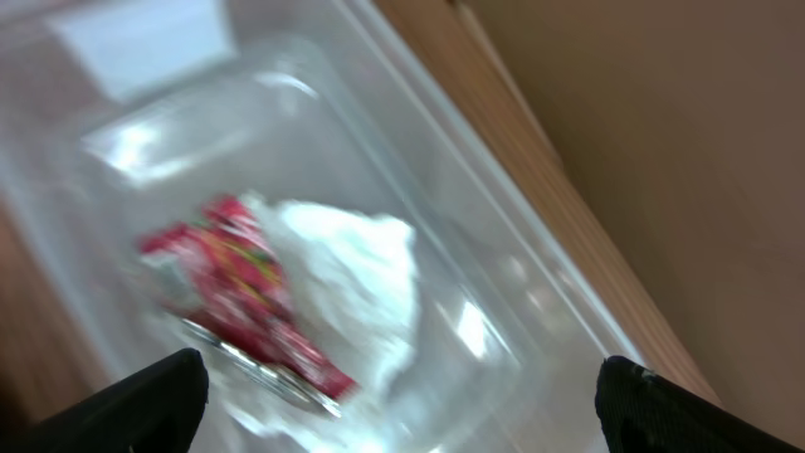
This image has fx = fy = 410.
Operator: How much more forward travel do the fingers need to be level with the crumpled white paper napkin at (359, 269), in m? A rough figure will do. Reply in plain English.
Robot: In the gripper's forward direction, the gap from the tips to the crumpled white paper napkin at (359, 269) measures 0.15 m.
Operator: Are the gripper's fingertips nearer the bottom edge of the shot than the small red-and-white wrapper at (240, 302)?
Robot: Yes.
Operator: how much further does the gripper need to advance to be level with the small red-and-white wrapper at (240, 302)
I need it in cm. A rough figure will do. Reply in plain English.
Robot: Looking down the gripper's axis, the fingertips are behind the small red-and-white wrapper at (240, 302) by 11 cm.
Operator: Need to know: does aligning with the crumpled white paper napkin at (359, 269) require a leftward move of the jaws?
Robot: Yes
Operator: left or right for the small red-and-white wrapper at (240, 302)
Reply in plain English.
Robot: To center on the small red-and-white wrapper at (240, 302), the arm must translate left.
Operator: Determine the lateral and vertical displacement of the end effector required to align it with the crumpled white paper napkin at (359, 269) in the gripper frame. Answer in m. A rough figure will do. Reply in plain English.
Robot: To center the crumpled white paper napkin at (359, 269) on the tool axis, the gripper moves 0.03 m to the left and 0.06 m down.
